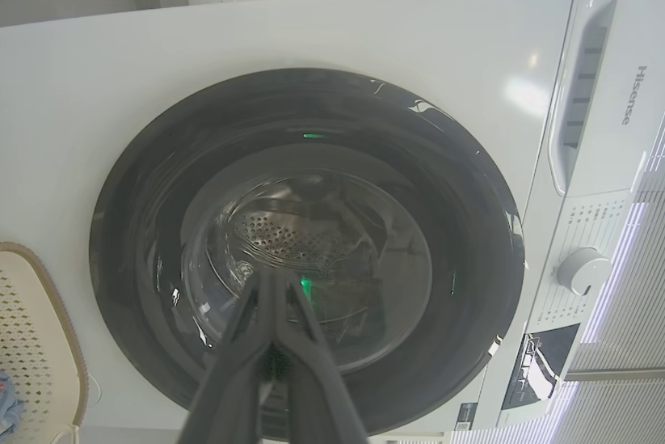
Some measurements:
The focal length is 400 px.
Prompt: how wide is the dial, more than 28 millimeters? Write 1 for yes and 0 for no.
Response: 1

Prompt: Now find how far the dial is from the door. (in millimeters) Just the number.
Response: 515

